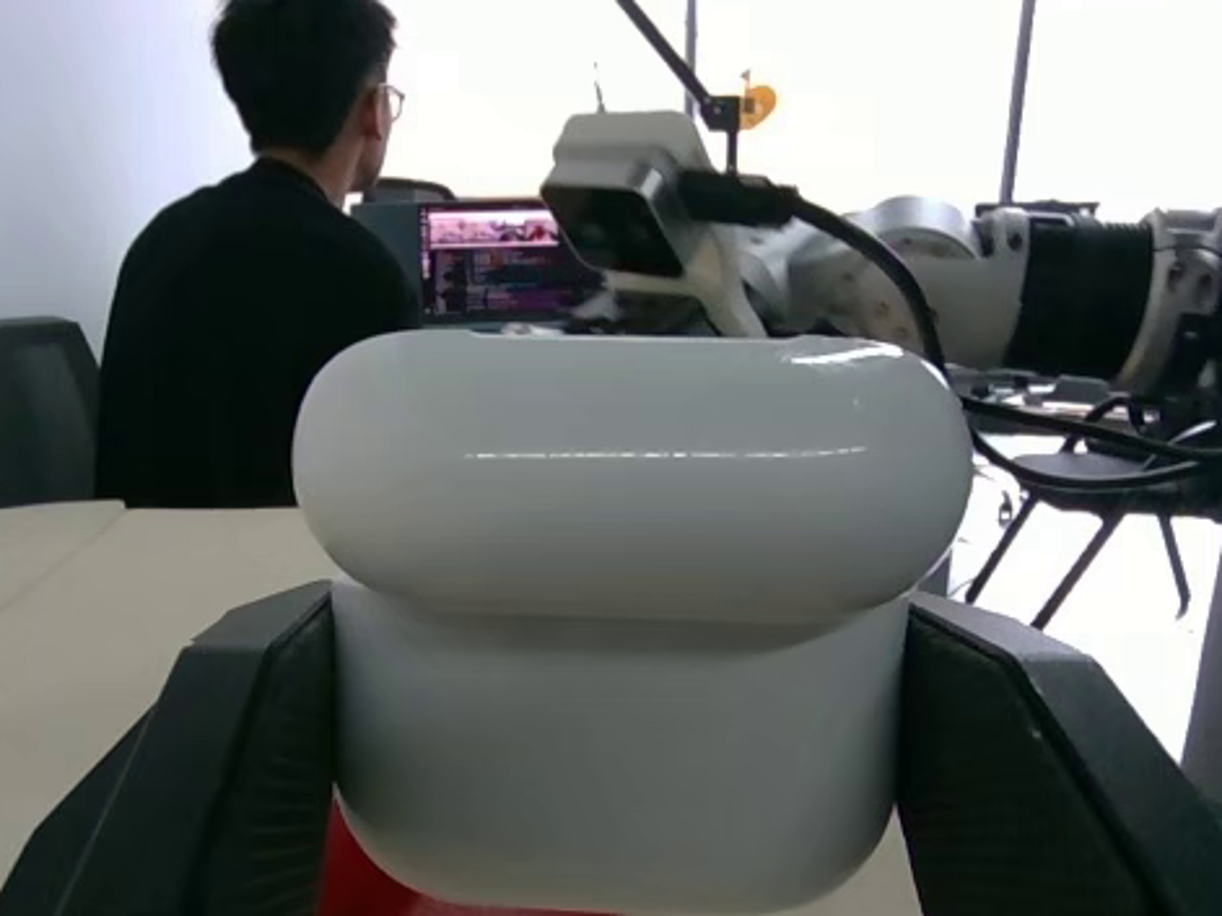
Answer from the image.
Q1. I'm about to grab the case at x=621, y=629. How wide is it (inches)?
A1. I'd estimate 2.0 in.

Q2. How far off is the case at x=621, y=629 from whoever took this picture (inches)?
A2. Approximately 3.4 in.

